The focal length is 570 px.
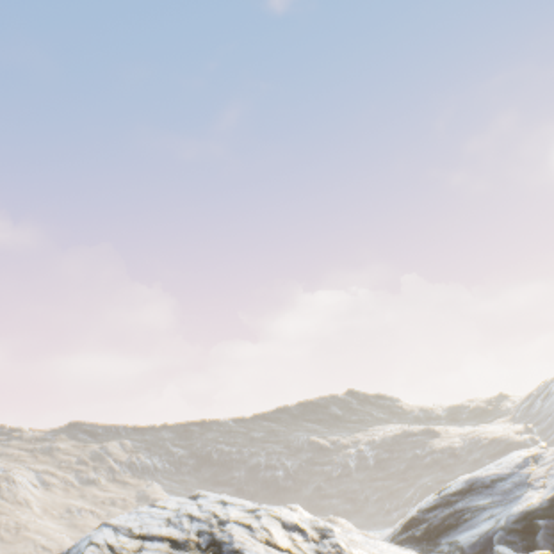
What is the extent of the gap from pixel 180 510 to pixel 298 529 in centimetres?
452

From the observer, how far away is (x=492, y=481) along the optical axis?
3287 cm

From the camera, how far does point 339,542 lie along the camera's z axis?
71.2 ft

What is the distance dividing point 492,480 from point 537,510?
287 inches

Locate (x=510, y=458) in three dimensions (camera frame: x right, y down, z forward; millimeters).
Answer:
(13792, 10283, 35088)

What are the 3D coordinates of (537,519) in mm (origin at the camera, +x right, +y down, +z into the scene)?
(11073, 9930, 25670)

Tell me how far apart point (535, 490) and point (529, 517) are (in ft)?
13.8

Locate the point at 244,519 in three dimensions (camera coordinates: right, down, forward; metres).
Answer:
(-1.08, 8.64, 22.93)

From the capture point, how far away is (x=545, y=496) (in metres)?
28.1

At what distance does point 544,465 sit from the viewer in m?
32.0

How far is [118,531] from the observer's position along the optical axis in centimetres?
2101

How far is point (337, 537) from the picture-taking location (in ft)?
72.7

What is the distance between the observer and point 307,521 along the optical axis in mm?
24163

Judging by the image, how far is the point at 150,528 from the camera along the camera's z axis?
21475mm

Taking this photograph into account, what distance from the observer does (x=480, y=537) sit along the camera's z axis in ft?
92.0
